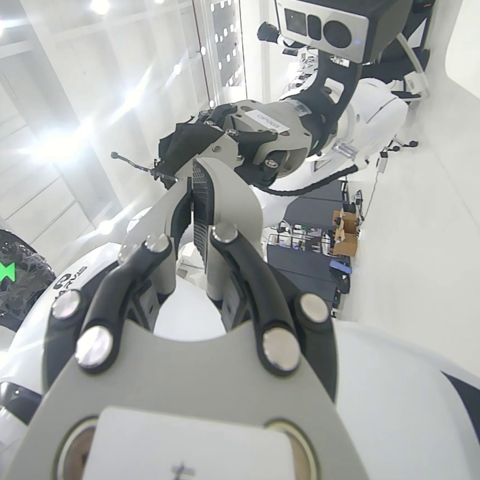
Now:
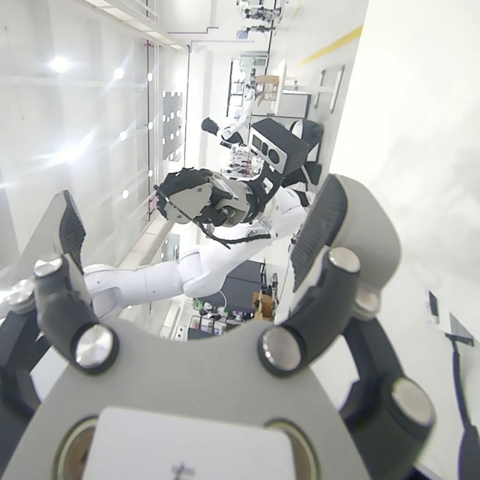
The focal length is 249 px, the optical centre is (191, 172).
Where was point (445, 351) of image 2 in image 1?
out of view
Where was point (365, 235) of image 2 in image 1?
moved
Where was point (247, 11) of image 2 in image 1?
out of view
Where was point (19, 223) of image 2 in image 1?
[107, 168]
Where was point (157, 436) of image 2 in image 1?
on the gripper
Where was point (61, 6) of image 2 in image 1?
out of view
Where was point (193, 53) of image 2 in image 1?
out of view
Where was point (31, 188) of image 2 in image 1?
[108, 137]
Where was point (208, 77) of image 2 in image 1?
out of view
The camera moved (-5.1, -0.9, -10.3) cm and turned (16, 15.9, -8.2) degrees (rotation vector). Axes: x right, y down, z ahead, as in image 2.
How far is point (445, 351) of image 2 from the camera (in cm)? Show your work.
Same point in image 1: out of view, so can't triangulate
Estimated depth ≈ 102.8 cm
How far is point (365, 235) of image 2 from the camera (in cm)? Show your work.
Same point in image 1: it moved, so can't triangulate
Estimated depth ≈ 8.3 cm
